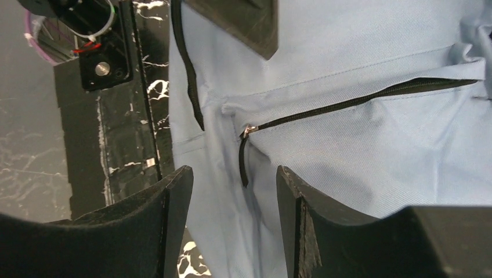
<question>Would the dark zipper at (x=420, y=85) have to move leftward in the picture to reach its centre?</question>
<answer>yes</answer>
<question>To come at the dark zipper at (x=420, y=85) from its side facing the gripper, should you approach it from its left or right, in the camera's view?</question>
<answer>left</answer>
